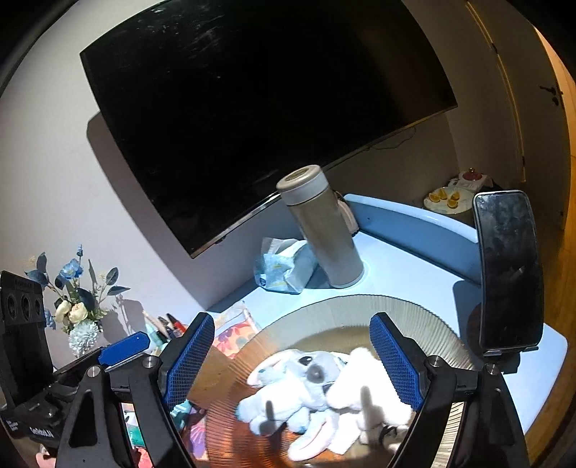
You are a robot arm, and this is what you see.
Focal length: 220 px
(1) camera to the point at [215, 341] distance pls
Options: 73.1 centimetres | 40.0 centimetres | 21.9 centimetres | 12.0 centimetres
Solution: 40.0 centimetres
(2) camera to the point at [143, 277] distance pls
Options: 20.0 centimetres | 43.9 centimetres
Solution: 43.9 centimetres
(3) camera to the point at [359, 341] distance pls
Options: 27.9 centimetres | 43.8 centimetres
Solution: 27.9 centimetres
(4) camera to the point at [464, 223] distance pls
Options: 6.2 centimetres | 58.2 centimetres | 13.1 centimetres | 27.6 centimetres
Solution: 58.2 centimetres
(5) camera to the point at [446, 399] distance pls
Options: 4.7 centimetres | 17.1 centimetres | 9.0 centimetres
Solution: 4.7 centimetres
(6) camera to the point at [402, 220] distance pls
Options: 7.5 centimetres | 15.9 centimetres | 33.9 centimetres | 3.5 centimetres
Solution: 33.9 centimetres
